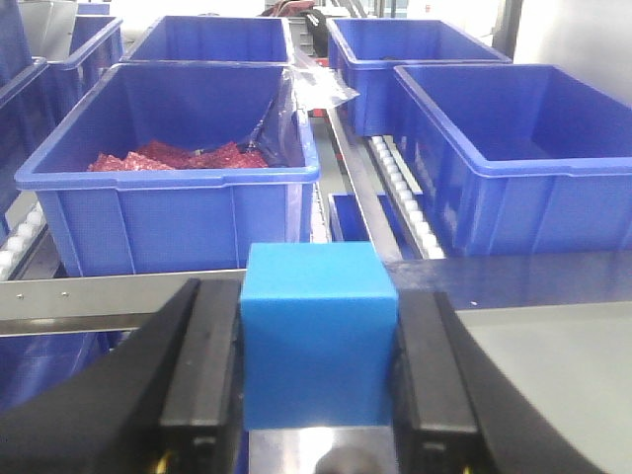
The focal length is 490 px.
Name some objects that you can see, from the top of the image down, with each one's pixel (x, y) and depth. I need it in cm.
blue plastic bin: [172, 38], 134.1 cm
blue plastic bin: [96, 45], 109.2 cm
blue plastic bin: [364, 51], 139.5 cm
clear plastic bag: [305, 85], 84.4 cm
blue plastic bin: [507, 159], 100.0 cm
blue plastic bin: [141, 221], 60.3 cm
blue plastic bin: [30, 365], 121.2 cm

